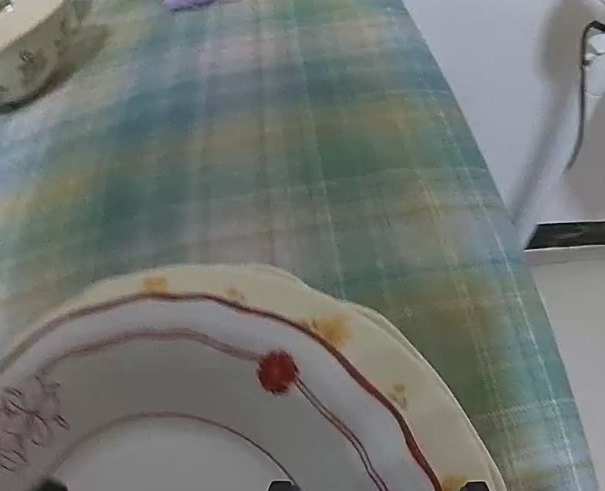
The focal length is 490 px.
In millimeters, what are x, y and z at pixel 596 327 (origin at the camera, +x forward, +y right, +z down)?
(932, 647, 155)

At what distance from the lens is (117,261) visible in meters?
0.234

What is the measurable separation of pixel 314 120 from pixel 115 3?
13.49 inches

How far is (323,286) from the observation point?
0.684 feet

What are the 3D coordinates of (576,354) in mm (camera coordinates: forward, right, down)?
(903, 580, 211)

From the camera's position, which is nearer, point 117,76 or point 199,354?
point 199,354

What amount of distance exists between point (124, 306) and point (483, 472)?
0.128 m

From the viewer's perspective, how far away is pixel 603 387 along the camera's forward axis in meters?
0.852

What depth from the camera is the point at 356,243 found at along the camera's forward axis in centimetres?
22.1

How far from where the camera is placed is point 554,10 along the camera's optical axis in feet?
1.882

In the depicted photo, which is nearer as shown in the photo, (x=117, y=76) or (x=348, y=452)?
(x=348, y=452)

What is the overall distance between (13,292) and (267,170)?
0.153m

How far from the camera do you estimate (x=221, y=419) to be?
15.0 centimetres

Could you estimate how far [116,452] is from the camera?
150 mm

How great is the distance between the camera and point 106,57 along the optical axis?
37.7 centimetres

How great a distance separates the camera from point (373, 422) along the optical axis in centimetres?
12.6

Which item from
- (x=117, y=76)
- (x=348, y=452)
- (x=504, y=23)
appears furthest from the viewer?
(x=504, y=23)

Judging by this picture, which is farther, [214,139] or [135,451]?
[214,139]

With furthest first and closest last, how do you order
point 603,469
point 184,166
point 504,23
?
point 603,469, point 504,23, point 184,166

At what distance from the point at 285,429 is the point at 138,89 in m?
0.282

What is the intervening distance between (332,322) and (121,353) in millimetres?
71

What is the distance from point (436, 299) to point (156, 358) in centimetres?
11.5

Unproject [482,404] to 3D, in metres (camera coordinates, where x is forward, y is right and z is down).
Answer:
(0.169, 0.068, 0.059)
